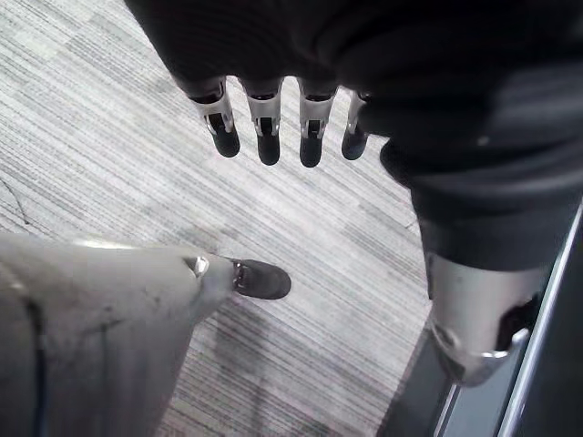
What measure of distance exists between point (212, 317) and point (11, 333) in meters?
0.425

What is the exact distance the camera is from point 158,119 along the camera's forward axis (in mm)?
534

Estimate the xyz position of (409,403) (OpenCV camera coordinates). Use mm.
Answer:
(210, 339, 532)

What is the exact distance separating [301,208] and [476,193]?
19.76 inches

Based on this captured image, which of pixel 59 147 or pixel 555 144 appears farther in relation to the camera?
pixel 59 147

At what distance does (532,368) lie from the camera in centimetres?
44.3

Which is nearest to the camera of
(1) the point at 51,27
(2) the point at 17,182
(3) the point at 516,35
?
(3) the point at 516,35

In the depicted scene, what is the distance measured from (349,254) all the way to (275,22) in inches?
20.42

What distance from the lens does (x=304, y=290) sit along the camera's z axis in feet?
1.748

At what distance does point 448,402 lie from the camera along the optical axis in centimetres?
46.2

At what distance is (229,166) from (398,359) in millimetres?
507

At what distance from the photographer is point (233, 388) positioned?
1.585 feet

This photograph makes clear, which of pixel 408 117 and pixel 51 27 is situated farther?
pixel 51 27

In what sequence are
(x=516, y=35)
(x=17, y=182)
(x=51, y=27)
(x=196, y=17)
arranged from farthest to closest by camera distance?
1. (x=51, y=27)
2. (x=17, y=182)
3. (x=196, y=17)
4. (x=516, y=35)

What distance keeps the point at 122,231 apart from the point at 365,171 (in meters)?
0.487

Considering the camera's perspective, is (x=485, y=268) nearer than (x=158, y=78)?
Yes

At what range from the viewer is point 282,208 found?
552 millimetres

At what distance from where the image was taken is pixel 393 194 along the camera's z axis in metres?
0.607

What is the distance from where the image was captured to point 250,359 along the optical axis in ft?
1.624

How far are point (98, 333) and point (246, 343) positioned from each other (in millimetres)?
404

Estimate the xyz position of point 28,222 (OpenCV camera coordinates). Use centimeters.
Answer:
(-45.7, -0.7, 46.4)

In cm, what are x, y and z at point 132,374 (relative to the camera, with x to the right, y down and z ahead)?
(-8.9, 7.9, 14.8)

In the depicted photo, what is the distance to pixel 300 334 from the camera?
1.701 feet
